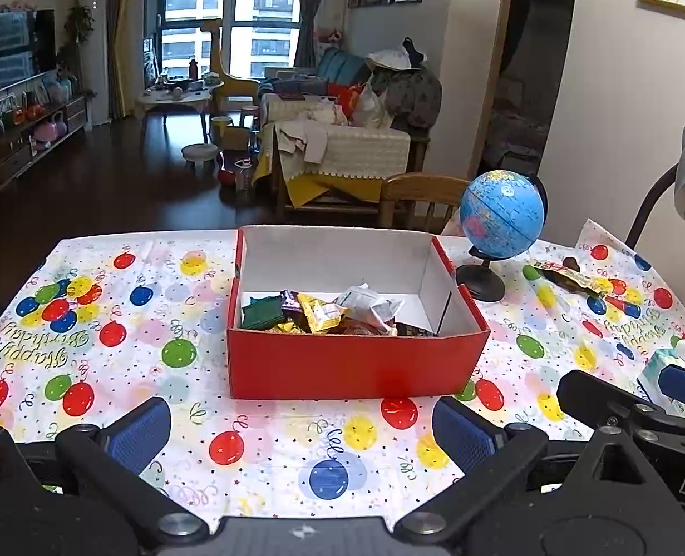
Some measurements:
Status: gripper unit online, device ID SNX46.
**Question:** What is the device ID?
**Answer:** The device ID is SNX46.

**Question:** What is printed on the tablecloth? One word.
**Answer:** Balloons

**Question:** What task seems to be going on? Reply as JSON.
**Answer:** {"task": "putting wrapped items into or taking them out of a box"}

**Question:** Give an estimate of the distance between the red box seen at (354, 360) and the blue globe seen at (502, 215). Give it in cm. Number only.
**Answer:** 32.1

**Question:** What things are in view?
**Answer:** Box, wrapped snacks, globe, tablecloth, chair, grippers

